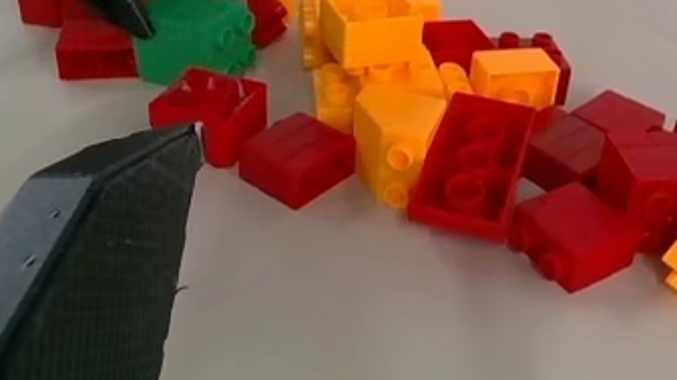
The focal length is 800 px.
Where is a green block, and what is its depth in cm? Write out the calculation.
Pixel: (203, 31)
Endpoints: (155, 36), (250, 36)
Span in pixels = 250 - 155 = 95 px
Physical span ≈ 3.9 cm
Distance = focal length × physical span / span in pixels = 800 × 3.9 / 95 = 32.8 cm
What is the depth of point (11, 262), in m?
0.065
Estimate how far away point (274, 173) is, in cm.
27.1
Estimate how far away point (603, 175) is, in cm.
27.6
